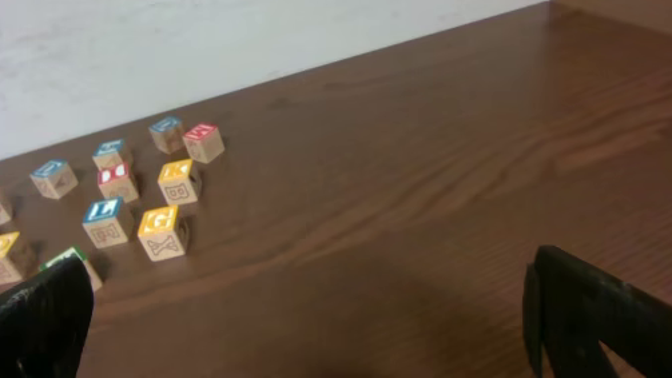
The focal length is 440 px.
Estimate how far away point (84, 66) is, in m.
0.559
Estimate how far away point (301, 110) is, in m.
0.534
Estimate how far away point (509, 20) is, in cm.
64.4
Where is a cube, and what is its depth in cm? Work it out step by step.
Pixel: (54, 178)
Edge pixels: (45, 164), (65, 194)
Size in pixels = sqrt((65 - 45)^2 + (194 - 164)^2) = 36 px
Real size ≈ 3.9 cm
Depth = focal length * real size / size in pixels = 440 * 3.9 / 36 = 47.7 cm
